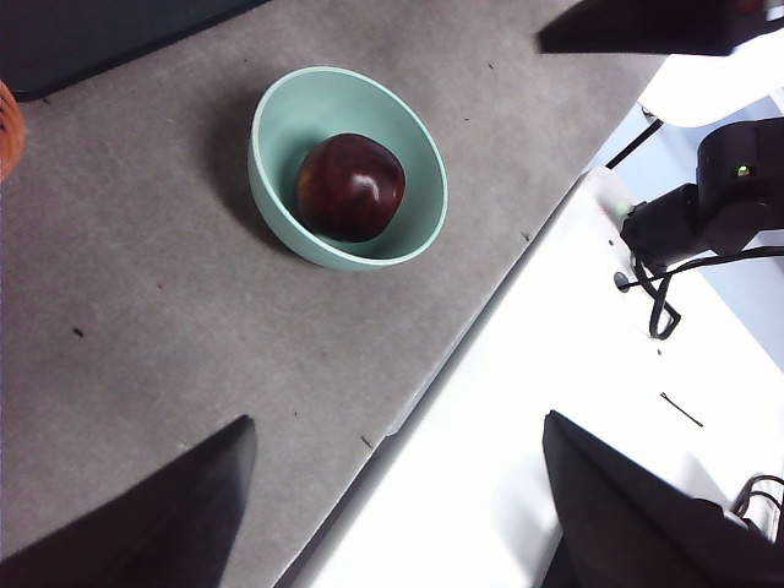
> how much to nudge the hand left or right for the teal bowl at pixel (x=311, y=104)
Answer in centimetres. Just the number. Positive means right.
-5.4
> Please give the horizontal and the vertical move that line up the jaws with the dark maroon plum. Answer in centimetres. Just the number. Count right and down as positive.
[-2.8, -2.5]
> What's the forward offset of the teal bowl from the fingertips along the tool axis, in centimetres? Just the number.
24.4
